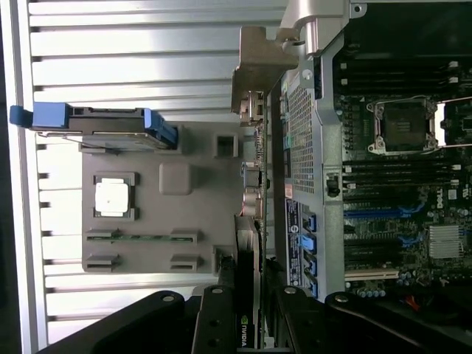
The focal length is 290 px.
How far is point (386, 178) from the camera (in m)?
0.390
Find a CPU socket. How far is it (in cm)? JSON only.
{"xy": [403, 125], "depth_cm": 38.9}
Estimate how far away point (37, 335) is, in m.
0.405
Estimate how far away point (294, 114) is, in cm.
32.7
